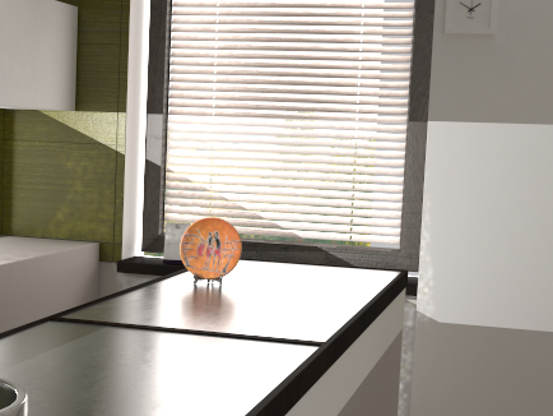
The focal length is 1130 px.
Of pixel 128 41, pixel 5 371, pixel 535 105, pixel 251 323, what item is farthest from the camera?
pixel 128 41

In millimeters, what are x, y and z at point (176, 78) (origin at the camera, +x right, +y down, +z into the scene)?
(-430, -553, 4848)

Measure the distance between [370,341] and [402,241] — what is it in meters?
1.61

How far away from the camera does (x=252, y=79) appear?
15.7 ft

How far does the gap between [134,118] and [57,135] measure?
1.09 feet

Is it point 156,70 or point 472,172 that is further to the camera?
point 156,70

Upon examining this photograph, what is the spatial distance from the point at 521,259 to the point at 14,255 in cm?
188

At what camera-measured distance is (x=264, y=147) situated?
4782 mm

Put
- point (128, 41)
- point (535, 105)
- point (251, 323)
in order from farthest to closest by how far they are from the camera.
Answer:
point (128, 41), point (535, 105), point (251, 323)

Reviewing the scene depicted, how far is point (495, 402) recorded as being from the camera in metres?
4.31

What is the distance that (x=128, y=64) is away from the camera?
4684 mm

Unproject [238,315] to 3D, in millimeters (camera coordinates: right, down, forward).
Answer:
(-92, 262, 2742)

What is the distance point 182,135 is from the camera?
15.9ft

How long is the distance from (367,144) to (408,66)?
35cm

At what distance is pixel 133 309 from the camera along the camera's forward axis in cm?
276

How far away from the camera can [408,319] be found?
448 centimetres

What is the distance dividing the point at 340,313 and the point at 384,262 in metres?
1.80

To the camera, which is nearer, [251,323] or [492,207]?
[251,323]

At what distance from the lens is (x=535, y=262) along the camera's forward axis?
13.9 feet

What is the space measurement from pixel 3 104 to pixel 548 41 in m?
1.99

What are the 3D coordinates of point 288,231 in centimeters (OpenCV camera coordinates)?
(5, 10, 478)

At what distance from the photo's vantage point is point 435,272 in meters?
4.33
